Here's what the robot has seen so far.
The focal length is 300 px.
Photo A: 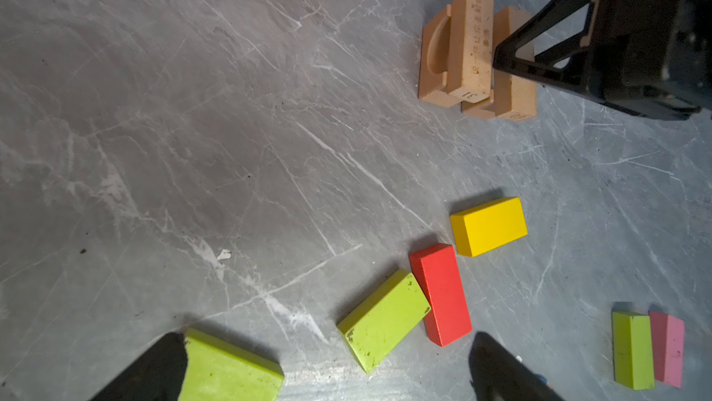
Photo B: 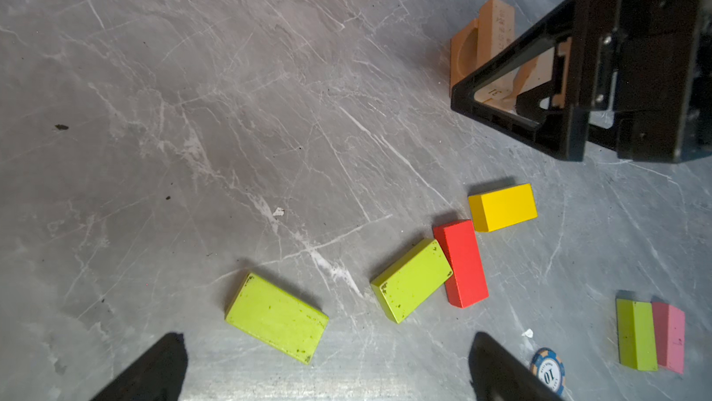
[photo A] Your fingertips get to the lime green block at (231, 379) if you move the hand 0.051 m to the left, 0.074 m down and 0.038 m forward.
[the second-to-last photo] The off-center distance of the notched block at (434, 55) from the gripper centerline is 0.086 m to the right.
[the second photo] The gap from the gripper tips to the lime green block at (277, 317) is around 0.101 m.
